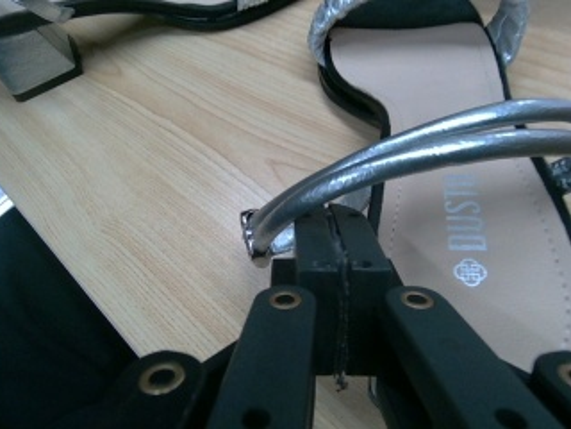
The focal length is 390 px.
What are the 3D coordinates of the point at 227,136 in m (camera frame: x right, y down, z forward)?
(-0.031, -0.041, 0.206)

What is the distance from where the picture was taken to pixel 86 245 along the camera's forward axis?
0.19 meters

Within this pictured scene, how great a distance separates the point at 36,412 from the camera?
0.760 feet

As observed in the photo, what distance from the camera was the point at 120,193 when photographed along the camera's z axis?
200mm

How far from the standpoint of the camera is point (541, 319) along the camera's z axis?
9.7 centimetres

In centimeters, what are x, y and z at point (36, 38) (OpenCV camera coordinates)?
(-15.5, -10.9, 24.2)

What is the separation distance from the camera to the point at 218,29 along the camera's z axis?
0.862 feet

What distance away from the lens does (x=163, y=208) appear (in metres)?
0.19

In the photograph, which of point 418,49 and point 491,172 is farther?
point 418,49

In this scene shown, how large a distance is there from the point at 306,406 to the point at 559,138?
7.7 cm

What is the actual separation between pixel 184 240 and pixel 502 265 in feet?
0.42

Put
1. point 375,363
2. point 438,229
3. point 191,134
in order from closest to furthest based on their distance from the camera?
point 375,363, point 438,229, point 191,134

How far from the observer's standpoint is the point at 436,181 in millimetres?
144

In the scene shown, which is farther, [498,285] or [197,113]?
[197,113]

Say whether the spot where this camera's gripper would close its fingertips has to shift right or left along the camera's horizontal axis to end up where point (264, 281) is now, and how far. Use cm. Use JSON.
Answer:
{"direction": "left", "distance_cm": 1.9}

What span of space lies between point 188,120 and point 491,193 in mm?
159

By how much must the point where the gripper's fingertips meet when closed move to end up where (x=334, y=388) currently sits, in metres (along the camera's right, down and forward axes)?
(0.005, 0.048, 0.013)

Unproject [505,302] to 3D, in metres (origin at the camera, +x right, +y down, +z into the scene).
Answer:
(0.058, 0.023, 0.101)

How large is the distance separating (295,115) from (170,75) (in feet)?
0.31

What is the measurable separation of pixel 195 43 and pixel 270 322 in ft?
0.80

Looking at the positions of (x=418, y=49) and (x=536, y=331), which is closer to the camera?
(x=536, y=331)

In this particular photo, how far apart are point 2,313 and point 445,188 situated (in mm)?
294

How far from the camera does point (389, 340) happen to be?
0.07 metres

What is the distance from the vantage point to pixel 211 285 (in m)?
0.16

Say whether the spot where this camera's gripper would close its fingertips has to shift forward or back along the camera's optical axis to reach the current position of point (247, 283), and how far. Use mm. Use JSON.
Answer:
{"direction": "forward", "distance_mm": 47}

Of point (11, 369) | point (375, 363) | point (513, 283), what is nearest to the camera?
point (375, 363)

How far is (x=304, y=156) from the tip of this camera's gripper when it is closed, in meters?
0.08
